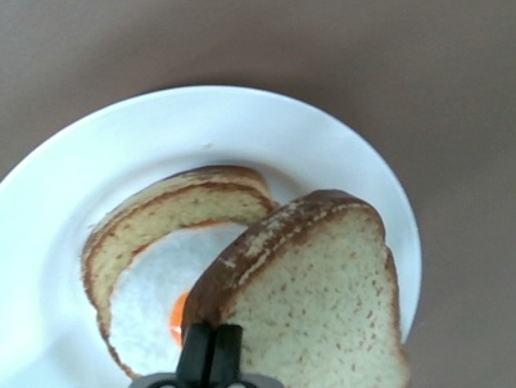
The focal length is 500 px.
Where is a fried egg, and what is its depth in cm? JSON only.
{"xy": [150, 291], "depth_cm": 22.3}
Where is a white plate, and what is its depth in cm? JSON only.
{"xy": [25, 339], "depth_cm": 23.4}
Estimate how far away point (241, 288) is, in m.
0.159
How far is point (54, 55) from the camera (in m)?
0.221
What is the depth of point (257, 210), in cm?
22.7
